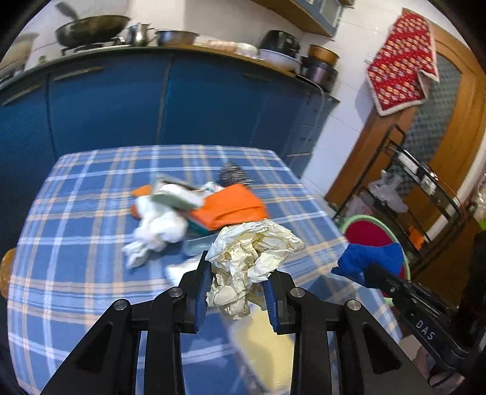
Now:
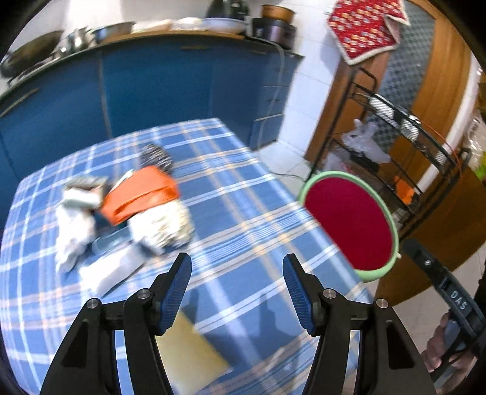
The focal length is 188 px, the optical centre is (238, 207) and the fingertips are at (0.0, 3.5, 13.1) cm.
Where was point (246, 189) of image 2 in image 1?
[308, 220]
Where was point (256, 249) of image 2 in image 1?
[319, 269]
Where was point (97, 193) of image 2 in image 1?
[198, 196]
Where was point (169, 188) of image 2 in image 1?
[264, 208]
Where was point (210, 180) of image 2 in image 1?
[280, 207]
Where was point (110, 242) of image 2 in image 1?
[196, 245]
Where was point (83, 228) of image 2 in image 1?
[175, 227]
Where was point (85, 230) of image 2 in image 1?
[178, 229]
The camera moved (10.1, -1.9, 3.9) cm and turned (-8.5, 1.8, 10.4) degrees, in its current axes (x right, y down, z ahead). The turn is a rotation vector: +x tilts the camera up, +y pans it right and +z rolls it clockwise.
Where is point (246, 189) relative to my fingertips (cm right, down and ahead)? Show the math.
Match in image 1: (308, 220)
Lens distortion: too large to triangulate
Depth ~ 28.3 cm
Right of the camera = (x - centre x) * depth / focal length = (246 - 238) * 28.3 / 188 = 1.2 cm
Down from the camera = (y - centre y) * depth / focal length = (189 - 207) * 28.3 / 188 = -2.7 cm
Offset = (right, down, depth) - fingertips = (1.2, -2.7, 28.3) - (0.0, 3.5, 13.1) = (1.2, -6.2, 15.2) cm
Between the fingers? no
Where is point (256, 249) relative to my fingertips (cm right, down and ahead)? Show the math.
Match in image 1: (319, 269)
Lens distortion: too large to triangulate
Depth ~ 21.9 cm
Right of the camera = (x - centre x) * depth / focal length = (256 - 238) * 21.9 / 188 = 2.1 cm
Down from the camera = (y - centre y) * depth / focal length = (249 - 207) * 21.9 / 188 = 4.9 cm
Offset = (right, down, depth) - fingertips = (2.1, 4.9, 21.9) - (0.0, 3.5, 13.1) = (2.1, 1.4, 8.8) cm
Between the fingers? no
